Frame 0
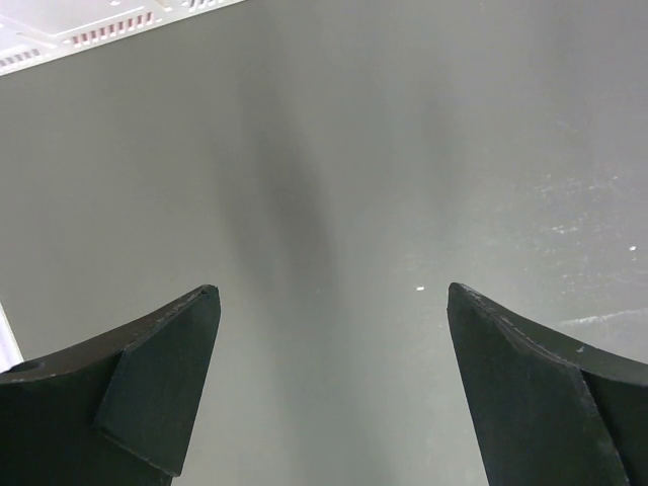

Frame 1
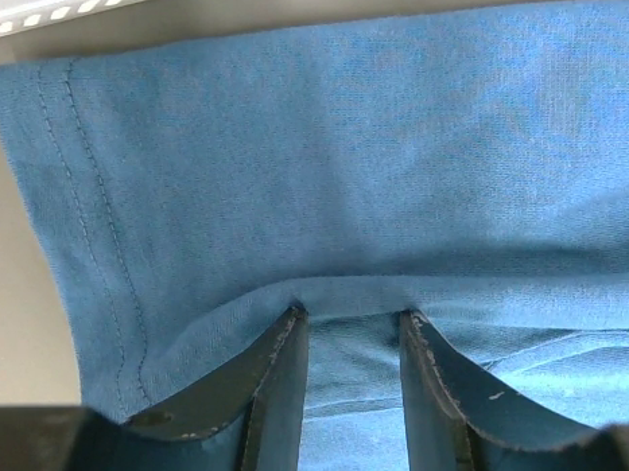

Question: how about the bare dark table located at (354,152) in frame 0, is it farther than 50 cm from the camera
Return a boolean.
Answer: false

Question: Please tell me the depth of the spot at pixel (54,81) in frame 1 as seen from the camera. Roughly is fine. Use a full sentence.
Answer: The spot at pixel (54,81) in frame 1 sits 12 cm from the camera.

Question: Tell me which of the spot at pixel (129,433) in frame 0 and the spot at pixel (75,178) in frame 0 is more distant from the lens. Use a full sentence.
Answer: Of the spot at pixel (129,433) in frame 0 and the spot at pixel (75,178) in frame 0, the one with the larger depth is the spot at pixel (75,178) in frame 0.

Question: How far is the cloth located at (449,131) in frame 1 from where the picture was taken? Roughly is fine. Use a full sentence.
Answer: From the lens, the cloth located at (449,131) in frame 1 is about 12 cm away.

